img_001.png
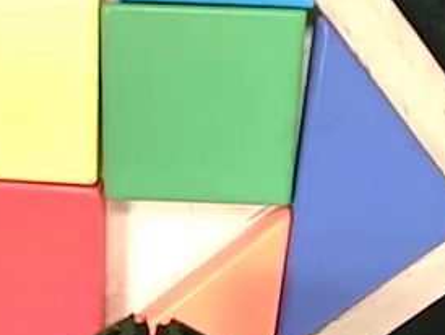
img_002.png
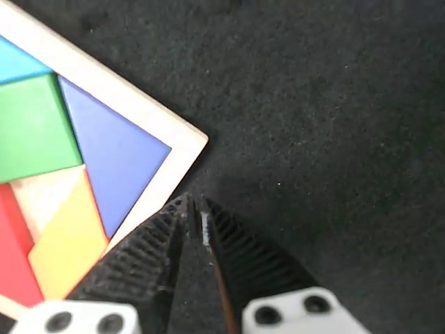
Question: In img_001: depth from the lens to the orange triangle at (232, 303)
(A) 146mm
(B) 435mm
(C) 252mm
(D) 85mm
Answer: A

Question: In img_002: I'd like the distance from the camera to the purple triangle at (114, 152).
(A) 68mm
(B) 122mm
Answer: B

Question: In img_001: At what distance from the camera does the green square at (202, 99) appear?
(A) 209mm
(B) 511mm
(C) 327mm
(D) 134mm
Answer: D

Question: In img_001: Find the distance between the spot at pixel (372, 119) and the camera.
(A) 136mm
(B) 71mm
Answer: A

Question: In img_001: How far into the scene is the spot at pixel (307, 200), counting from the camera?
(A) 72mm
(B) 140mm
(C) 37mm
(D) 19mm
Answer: B

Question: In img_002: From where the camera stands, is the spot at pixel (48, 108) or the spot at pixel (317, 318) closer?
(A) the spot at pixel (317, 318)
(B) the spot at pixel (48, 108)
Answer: A

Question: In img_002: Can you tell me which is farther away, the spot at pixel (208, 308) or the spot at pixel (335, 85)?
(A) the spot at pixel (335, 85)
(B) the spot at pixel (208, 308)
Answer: B

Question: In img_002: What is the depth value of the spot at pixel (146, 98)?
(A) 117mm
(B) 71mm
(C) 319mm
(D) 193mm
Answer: A

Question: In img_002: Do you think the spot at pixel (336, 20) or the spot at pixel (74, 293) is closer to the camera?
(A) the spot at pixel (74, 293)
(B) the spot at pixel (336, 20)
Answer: A

